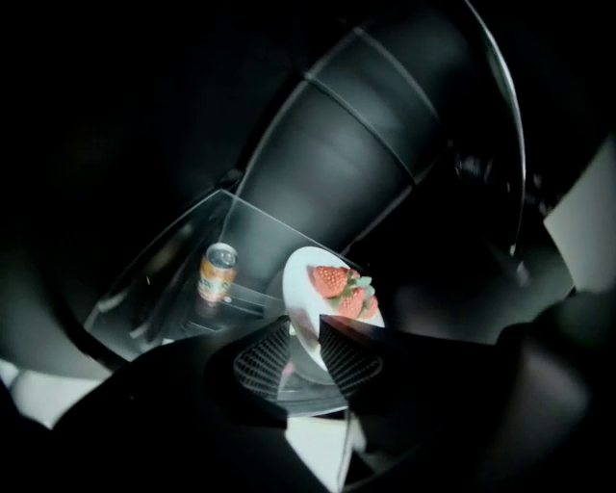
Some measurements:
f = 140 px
### which is deeper point [273, 322] or point [351, 356]
Tell me briefly.
Point [273, 322] sits farther back.

### which is deeper point [271, 367] or point [204, 354]
Tell me briefly.
Point [271, 367] sits farther back.

### Please give distance of point [351, 356] from point [265, 326]. Tell me briefly.
Close to 2.1 inches.

